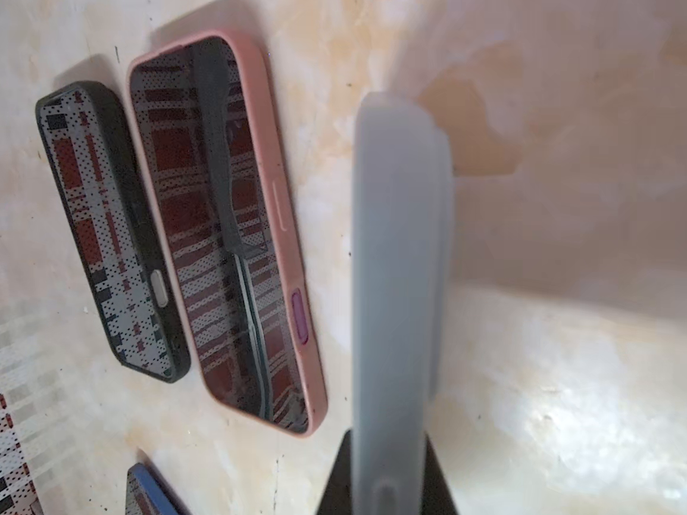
The pink case at (165, 127) sideways from the fingers: how far? Roughly is fine.
=> left 8 cm
Compared with the jaws, is the phone at (82, 124) on the left or the right?
=> left
how far till the fingertips are even with the phone at (82, 124)
Roughly is fine.
=> 13 cm
